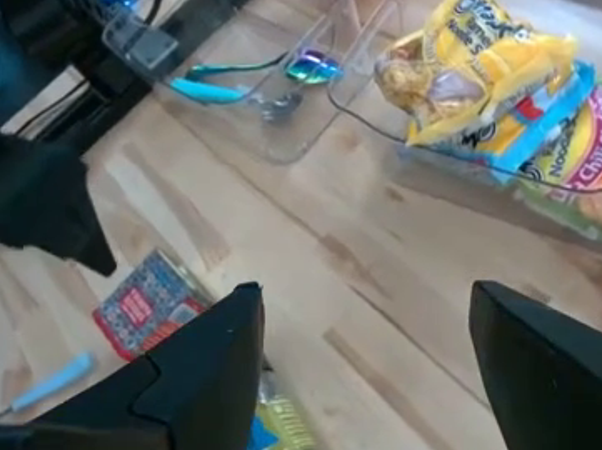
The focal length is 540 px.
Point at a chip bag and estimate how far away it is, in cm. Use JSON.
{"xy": [476, 62], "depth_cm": 35.4}
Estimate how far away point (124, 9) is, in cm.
68.0
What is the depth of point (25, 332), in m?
0.545
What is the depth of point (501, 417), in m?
0.102
